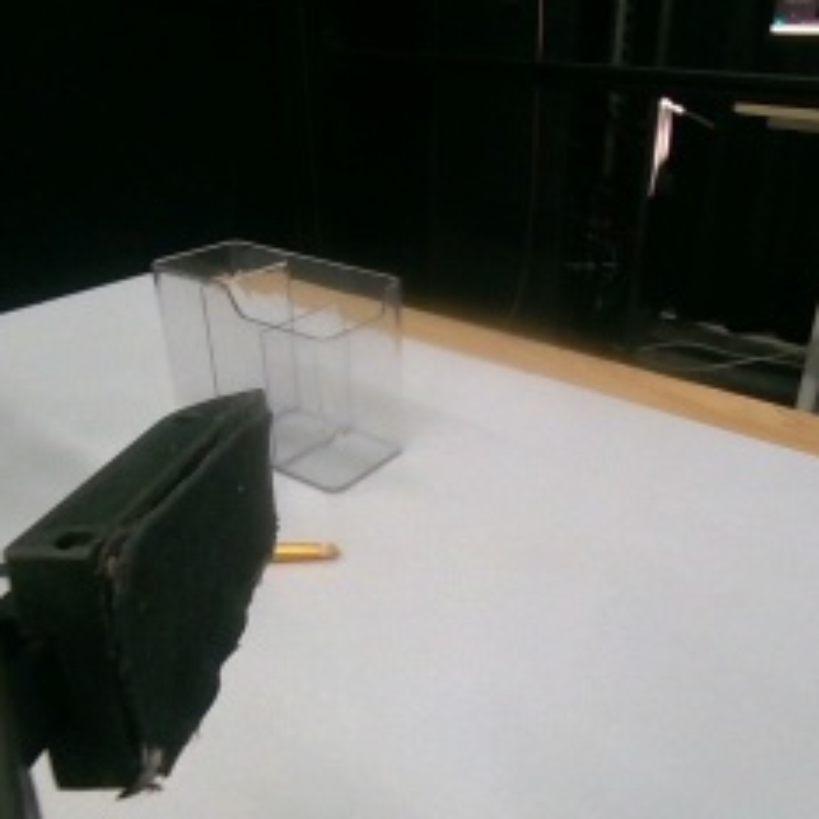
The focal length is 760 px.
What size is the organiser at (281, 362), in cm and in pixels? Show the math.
Real span: about 12.6 cm
Edge pixels: (277, 248), (283, 469)
Span in the image = sqrt((283 - 277)^2 + (469 - 248)^2) = 221 px
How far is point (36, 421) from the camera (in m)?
0.45
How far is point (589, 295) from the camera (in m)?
2.10
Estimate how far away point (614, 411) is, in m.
0.49
